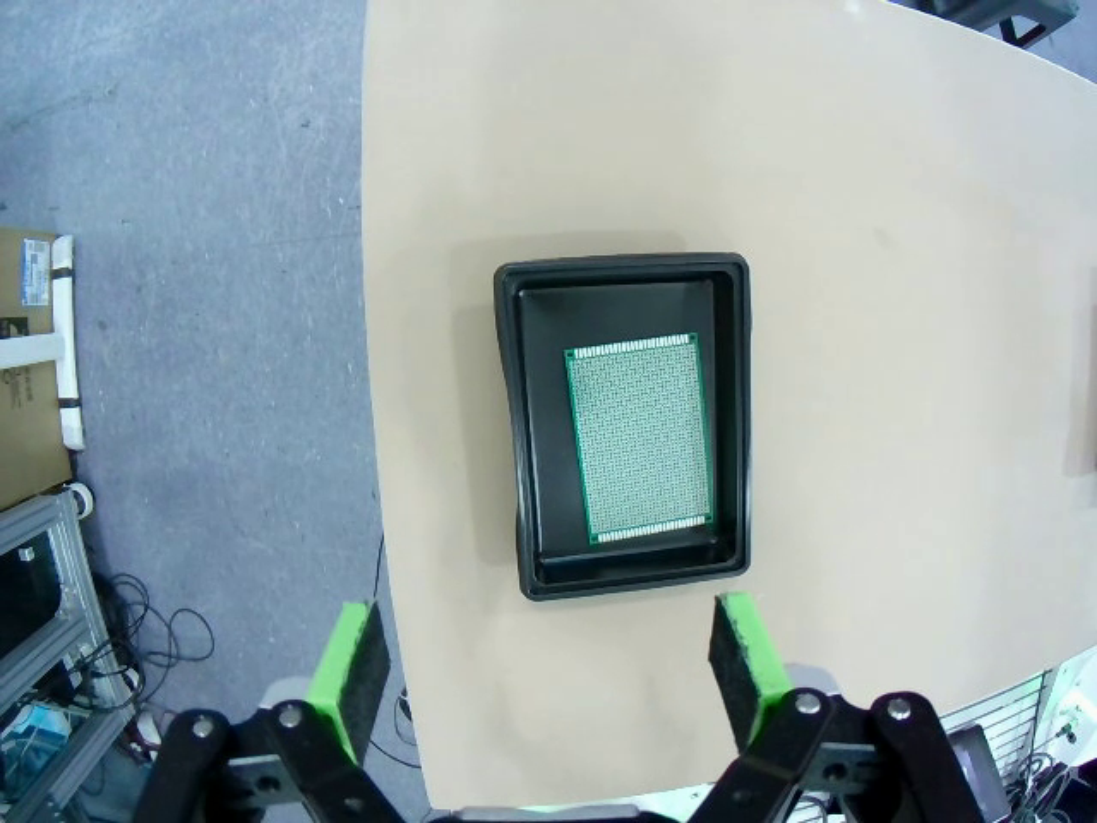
**Question:** Would a ruler show the shallow black plastic tray @ (621, 273) as wider than 17 centimetres?
**Answer:** No

**Question:** How far from the camera would you say the beige worktop @ (892, 258) is?
**Answer:** The distance between the camera and the beige worktop @ (892, 258) comes out to 36.3 centimetres.

